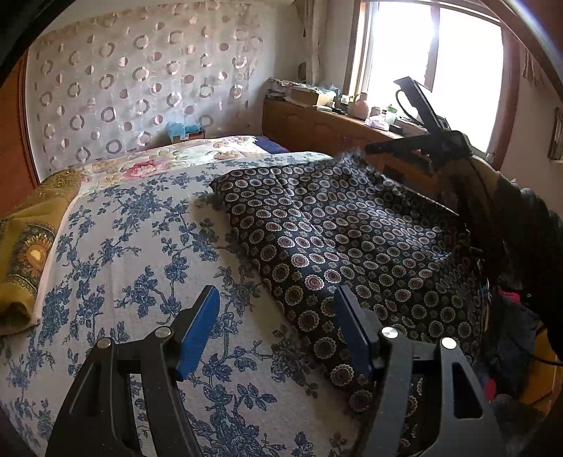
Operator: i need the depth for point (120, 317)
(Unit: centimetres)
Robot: That's 13.5 cm.
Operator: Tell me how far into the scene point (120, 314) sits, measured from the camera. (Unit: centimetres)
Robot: Roughly 13.8 cm.
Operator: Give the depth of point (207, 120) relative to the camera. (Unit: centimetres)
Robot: About 174.8 cm from the camera.
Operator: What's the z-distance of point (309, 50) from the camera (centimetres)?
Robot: It's roughly 151.9 cm from the lens.
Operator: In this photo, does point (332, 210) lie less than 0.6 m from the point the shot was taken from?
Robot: Yes.
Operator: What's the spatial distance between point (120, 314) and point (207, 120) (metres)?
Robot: Approximately 2.042 m.
